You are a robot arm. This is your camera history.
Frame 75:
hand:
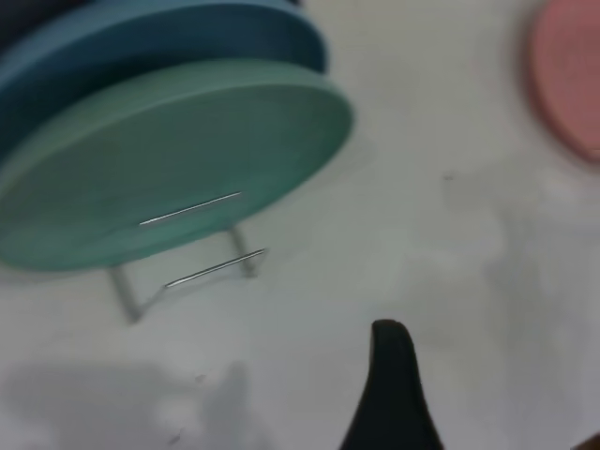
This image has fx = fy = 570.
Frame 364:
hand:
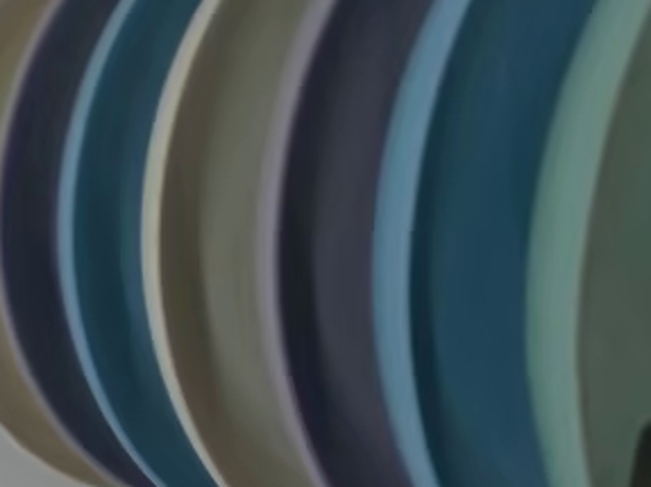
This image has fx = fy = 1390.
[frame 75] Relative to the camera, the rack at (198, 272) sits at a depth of 40.4 centimeters.
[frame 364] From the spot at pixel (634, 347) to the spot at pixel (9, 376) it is 19.9 centimeters.
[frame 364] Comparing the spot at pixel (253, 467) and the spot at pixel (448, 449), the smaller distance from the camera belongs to the spot at pixel (448, 449).
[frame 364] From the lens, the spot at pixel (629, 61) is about 20.1 centimeters away.
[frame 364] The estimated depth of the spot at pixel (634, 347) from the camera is 20.4 centimeters.
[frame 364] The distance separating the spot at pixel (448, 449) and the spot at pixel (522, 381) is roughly 1.6 centimeters.
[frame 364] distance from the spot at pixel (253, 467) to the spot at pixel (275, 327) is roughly 5.5 centimeters
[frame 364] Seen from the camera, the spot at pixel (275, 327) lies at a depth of 25.0 centimeters.
